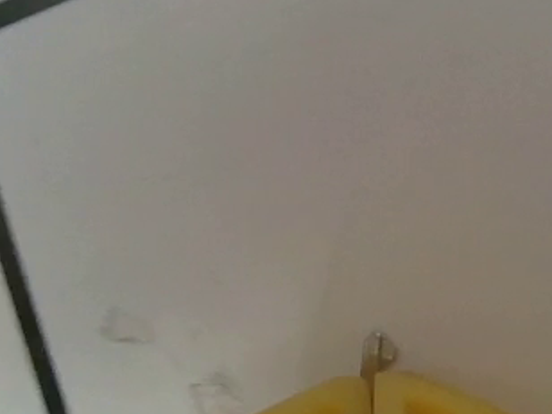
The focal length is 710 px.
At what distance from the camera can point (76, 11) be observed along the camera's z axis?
0.342ft

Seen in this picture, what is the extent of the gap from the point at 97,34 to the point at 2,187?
0.03 metres

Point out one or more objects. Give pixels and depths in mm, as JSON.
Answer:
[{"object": "white tiled desk", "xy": [323, 76], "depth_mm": 93}]

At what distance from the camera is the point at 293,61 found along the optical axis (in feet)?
0.31

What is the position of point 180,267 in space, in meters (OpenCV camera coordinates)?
(-0.013, 0.009, 0.104)

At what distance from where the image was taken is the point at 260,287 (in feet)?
0.33

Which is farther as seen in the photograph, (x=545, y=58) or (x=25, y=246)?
(x=25, y=246)

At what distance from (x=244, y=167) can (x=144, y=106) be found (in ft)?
0.06

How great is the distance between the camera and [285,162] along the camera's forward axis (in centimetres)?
9.7

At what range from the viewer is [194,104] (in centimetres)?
10.0

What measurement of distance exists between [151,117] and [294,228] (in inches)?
1.03

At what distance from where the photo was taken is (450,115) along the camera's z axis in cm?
8.9

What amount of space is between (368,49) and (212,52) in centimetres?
2.2

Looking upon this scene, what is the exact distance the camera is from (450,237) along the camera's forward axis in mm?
91

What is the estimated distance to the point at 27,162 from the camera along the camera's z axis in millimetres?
110

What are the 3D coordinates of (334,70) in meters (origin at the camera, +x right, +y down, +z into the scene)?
(0.008, -0.018, 0.093)

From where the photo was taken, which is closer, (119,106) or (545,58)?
(545,58)
